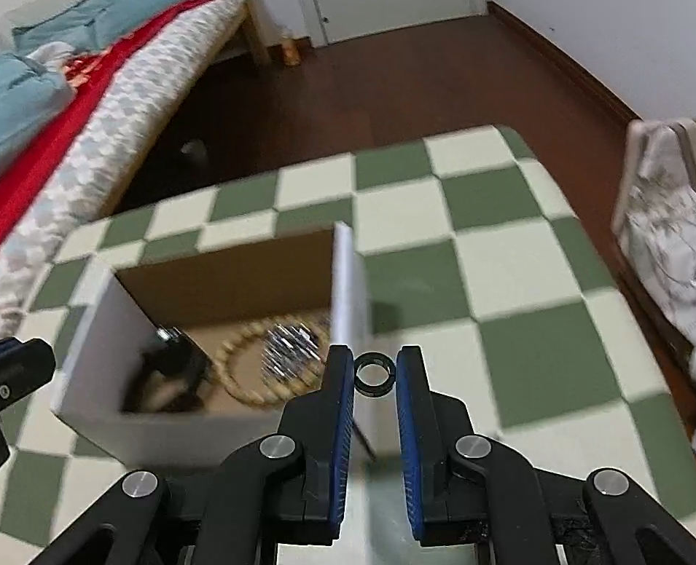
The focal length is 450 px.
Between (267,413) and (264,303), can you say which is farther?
(264,303)

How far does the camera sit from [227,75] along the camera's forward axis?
207.7 centimetres

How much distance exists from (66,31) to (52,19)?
0.778ft

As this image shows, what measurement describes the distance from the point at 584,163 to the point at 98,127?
111.9cm

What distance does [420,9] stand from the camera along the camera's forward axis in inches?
75.23

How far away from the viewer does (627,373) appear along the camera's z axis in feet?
0.716

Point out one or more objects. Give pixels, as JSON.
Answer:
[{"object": "dark ring", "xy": [374, 375]}]

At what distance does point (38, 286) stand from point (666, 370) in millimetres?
915

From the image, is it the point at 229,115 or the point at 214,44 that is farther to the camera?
the point at 229,115

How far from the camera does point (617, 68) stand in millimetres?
971

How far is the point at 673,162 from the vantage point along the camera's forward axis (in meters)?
0.552

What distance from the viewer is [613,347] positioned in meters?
0.231

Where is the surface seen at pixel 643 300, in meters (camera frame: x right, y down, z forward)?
(0.475, 0.038, 0.616)

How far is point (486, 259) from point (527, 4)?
1696 mm

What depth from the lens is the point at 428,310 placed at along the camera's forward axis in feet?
0.946

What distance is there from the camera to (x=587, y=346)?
238 mm

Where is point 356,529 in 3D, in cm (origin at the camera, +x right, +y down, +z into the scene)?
(0.2, 12.7, 20.5)

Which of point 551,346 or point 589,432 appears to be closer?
point 589,432
